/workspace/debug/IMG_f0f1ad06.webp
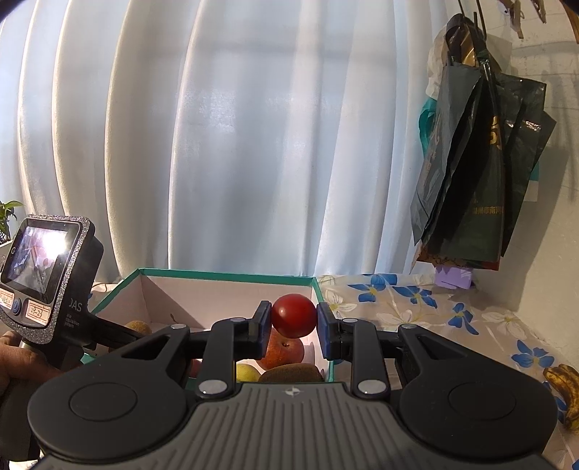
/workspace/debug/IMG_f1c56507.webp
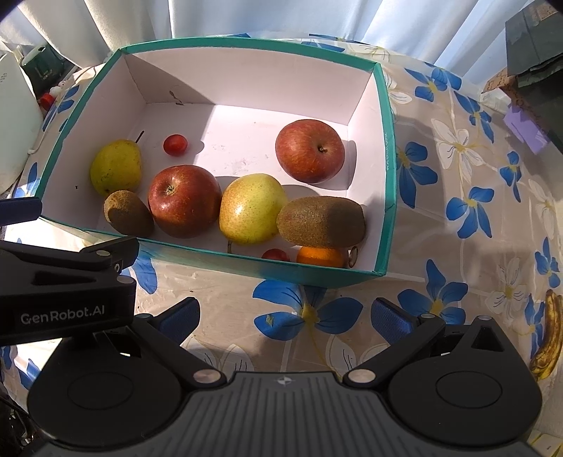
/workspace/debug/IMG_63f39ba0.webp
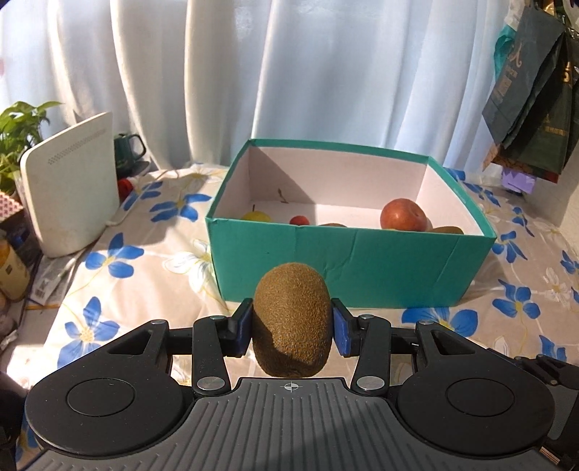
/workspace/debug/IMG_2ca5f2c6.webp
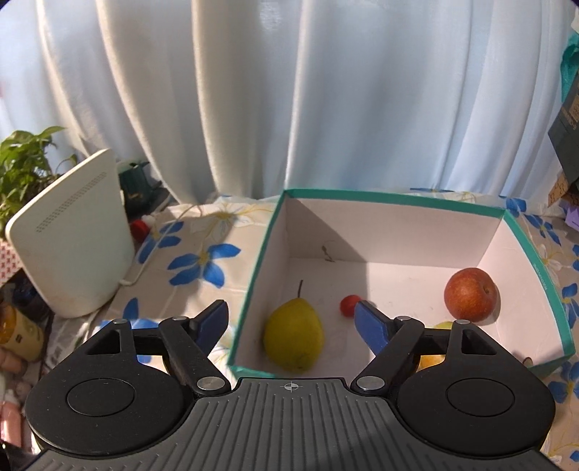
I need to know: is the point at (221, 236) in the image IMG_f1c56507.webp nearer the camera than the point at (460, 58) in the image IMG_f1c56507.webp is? Yep.
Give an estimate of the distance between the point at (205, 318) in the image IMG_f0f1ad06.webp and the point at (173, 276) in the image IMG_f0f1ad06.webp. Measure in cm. 8.6
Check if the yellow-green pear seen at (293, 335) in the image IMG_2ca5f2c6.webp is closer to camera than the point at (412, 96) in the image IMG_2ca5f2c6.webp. Yep.
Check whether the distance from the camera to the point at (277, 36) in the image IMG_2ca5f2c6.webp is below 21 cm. Nope.
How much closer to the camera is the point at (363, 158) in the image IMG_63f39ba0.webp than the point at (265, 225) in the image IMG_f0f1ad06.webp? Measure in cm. 21.1
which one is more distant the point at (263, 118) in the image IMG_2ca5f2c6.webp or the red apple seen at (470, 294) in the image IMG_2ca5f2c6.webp point at (263, 118) in the image IMG_2ca5f2c6.webp
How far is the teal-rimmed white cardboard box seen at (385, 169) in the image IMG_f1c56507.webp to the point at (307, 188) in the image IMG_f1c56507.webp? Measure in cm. 10.7
